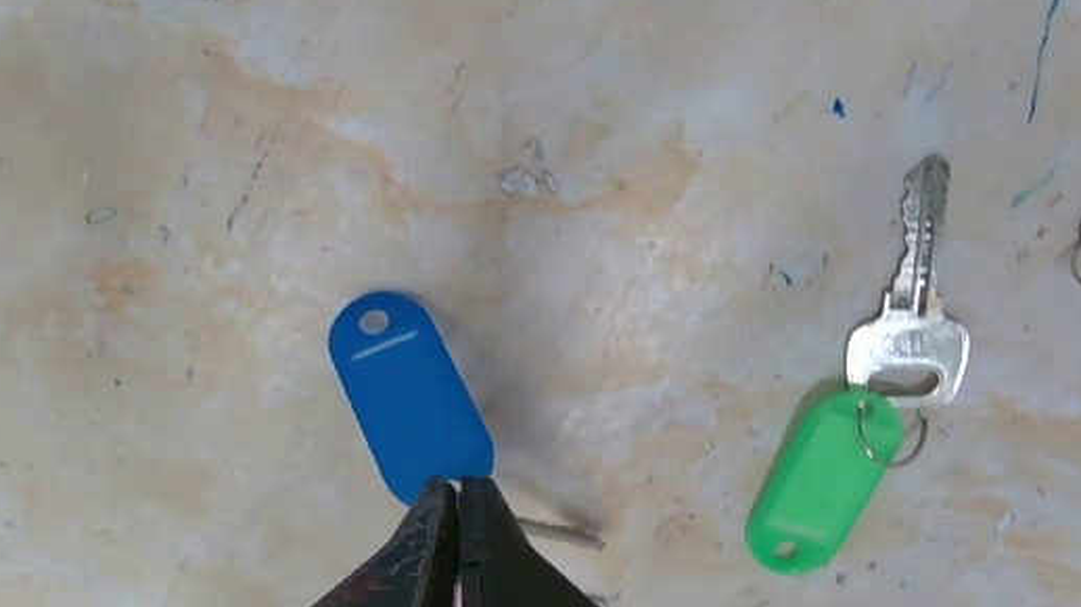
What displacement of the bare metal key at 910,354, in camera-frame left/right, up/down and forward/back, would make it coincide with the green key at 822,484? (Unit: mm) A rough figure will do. 16 mm to the left; 29 mm down; 8 mm forward
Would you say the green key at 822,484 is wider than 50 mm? no
